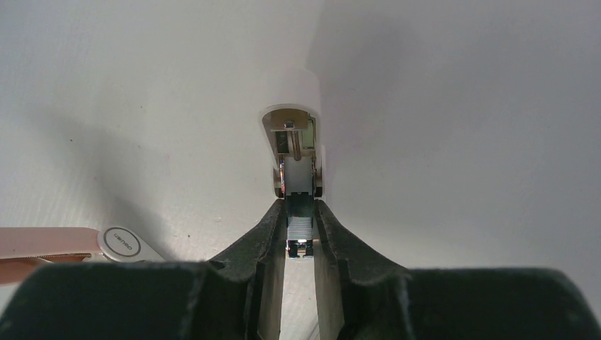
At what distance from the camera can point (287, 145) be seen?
124mm

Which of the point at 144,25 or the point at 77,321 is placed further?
the point at 144,25

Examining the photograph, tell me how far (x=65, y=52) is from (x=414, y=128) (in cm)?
19.5

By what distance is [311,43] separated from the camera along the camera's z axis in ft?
0.526

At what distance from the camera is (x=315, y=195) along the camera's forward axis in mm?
151

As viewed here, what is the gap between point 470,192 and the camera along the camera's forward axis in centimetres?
17.0

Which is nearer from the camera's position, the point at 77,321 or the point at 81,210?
the point at 77,321

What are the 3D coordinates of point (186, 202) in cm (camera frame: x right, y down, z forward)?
(-6.7, 1.8, 17.5)

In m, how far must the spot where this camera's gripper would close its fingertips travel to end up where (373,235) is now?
0.054

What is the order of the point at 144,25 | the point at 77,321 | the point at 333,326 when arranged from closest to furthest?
the point at 77,321, the point at 333,326, the point at 144,25

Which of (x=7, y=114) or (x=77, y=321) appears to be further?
(x=7, y=114)

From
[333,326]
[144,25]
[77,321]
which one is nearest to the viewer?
[77,321]

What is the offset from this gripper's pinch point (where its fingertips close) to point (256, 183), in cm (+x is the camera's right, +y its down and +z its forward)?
(-2.5, -1.0, 2.3)

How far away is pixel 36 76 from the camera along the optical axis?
166 millimetres

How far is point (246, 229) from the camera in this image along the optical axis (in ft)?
0.581

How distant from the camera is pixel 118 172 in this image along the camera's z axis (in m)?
0.174

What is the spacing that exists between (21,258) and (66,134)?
73 mm

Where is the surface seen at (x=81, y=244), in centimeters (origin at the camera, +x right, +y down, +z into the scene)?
(-11.0, 3.7, 15.0)

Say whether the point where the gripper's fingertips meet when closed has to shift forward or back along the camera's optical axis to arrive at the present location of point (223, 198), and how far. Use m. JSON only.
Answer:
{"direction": "forward", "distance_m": 0.025}

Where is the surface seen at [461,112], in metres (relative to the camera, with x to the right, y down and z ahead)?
(0.086, -0.031, 0.164)

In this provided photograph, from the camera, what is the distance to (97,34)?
0.162m

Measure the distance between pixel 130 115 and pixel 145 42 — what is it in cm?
4.1

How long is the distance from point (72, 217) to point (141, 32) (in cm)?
11.5

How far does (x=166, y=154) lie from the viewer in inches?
6.75

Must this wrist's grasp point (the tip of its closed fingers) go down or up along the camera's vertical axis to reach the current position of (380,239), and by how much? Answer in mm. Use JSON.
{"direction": "down", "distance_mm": 23}

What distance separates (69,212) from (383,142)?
7.34 inches

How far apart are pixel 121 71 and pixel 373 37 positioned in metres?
0.137
